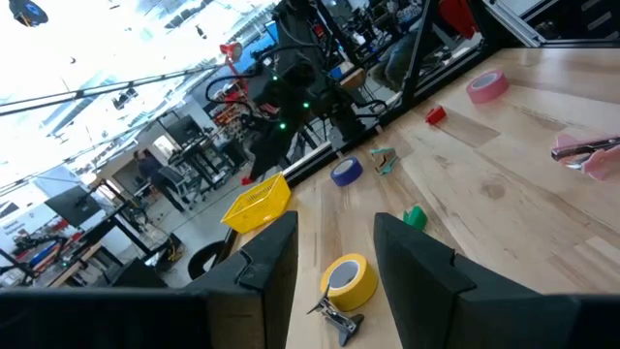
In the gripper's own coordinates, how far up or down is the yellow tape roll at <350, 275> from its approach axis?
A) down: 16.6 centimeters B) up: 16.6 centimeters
A
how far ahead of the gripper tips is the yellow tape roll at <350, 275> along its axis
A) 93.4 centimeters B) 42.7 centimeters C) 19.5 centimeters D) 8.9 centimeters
C
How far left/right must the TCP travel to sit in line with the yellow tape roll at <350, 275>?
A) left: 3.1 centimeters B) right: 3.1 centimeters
B
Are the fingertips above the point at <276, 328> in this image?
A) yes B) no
A
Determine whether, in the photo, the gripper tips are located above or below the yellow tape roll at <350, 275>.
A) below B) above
B
